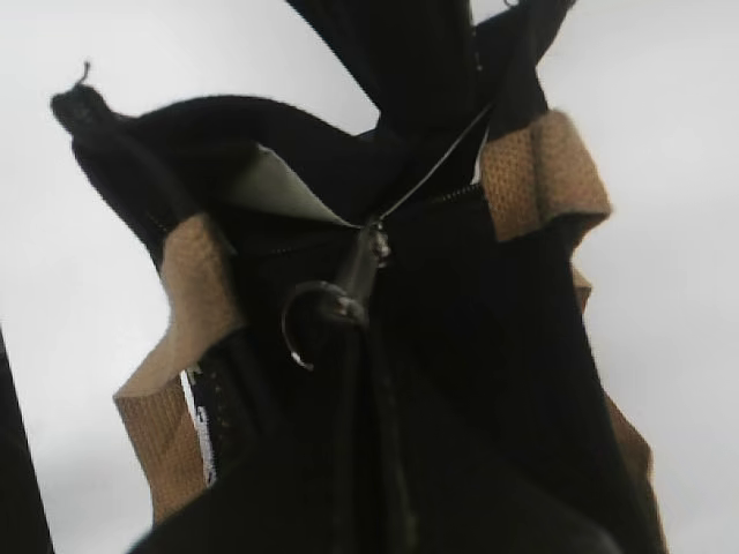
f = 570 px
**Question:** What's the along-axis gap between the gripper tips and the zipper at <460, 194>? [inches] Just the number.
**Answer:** 1.0

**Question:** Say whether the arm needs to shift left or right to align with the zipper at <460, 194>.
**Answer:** right

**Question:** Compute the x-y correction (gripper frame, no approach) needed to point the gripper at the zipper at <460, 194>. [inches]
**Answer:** 0.9 right, 1.3 up

